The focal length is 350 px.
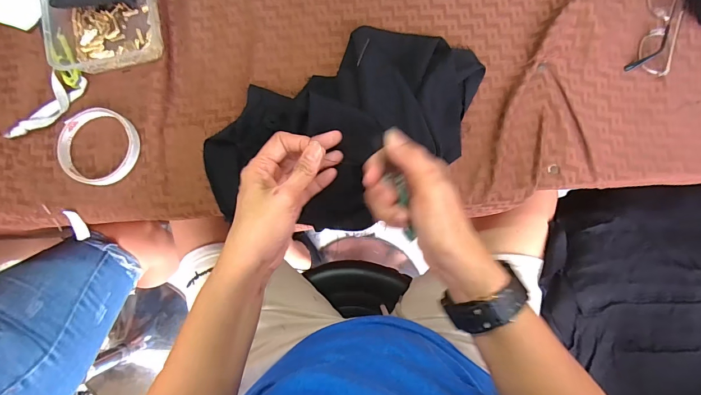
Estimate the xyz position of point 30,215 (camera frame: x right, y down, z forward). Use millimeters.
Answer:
(-351, 20, 379)

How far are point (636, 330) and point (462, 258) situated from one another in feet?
1.255

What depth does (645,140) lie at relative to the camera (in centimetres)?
39.7

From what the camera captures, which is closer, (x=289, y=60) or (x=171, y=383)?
(x=171, y=383)

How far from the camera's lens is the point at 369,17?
16.40 inches

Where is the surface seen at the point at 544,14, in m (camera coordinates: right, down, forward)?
(0.231, -0.218, 0.412)

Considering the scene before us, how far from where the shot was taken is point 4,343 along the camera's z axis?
48.2 cm

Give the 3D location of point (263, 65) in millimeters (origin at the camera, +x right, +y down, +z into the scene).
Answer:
(-103, -156, 409)

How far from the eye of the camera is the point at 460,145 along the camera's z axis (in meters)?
0.397

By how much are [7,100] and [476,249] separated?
1.742 feet

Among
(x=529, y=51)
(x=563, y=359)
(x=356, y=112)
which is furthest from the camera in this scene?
(x=529, y=51)

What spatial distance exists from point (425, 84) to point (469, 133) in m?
0.079

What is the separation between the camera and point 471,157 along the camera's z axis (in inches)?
15.65

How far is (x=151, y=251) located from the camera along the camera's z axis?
0.670m

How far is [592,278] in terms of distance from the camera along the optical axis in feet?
1.537

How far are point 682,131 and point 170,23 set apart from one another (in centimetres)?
61.3

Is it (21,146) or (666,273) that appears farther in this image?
(666,273)

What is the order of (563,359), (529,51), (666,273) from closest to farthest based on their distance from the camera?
(563,359) < (529,51) < (666,273)

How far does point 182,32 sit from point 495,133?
1.284 feet

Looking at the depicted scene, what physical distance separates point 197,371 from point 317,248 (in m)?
0.752

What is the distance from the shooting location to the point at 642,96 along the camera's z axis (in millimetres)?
399

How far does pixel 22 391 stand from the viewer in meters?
0.486
